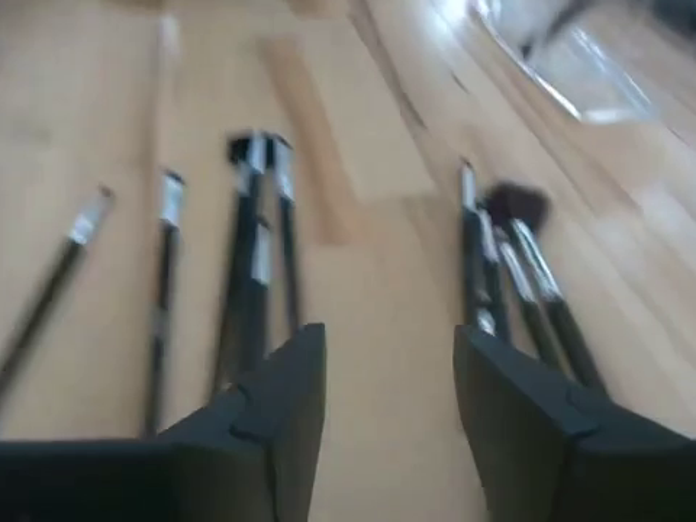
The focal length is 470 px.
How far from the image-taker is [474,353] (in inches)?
3.63

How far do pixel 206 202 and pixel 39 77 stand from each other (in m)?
0.157

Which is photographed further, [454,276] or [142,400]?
[454,276]

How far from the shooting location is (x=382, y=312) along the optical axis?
18.5 cm

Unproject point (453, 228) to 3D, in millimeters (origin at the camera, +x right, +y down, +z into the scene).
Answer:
(48, -15, 216)

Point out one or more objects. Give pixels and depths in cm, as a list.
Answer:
- brush rows [253,261]: 19.6 cm

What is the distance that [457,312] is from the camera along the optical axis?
7.36 inches

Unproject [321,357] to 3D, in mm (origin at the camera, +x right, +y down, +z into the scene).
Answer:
(-5, 18, 89)

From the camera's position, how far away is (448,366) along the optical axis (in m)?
0.172

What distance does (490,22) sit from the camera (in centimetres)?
35.4

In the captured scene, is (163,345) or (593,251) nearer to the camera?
(163,345)

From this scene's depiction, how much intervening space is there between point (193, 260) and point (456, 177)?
0.134 metres

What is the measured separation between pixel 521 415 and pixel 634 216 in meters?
0.195

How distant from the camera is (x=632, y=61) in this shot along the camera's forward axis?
32.7 cm

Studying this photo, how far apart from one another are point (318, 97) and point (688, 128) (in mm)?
222

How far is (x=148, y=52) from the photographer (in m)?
0.305

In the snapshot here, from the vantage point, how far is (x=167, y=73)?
11.40 inches

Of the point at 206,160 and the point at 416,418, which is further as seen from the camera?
the point at 206,160
